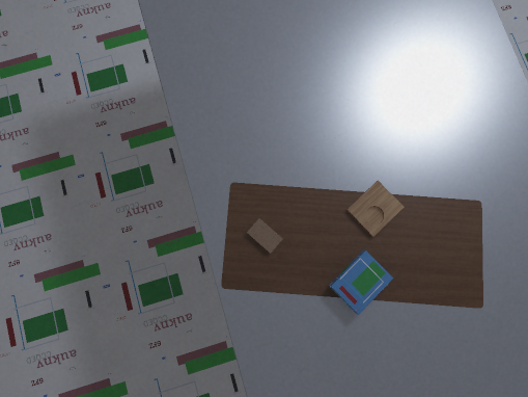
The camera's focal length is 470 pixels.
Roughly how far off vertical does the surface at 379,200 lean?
roughly 89°

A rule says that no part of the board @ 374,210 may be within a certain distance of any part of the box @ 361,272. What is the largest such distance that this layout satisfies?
roughly 1.4 inches

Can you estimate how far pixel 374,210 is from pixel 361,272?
roughly 5.4 inches

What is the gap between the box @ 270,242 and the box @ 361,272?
roughly 5.2 inches

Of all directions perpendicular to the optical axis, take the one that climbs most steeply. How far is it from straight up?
roughly 83°

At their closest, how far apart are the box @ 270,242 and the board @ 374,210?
roughly 5.8 inches

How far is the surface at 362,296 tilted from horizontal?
roughly 0°

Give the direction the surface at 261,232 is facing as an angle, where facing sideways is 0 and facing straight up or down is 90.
roughly 90°

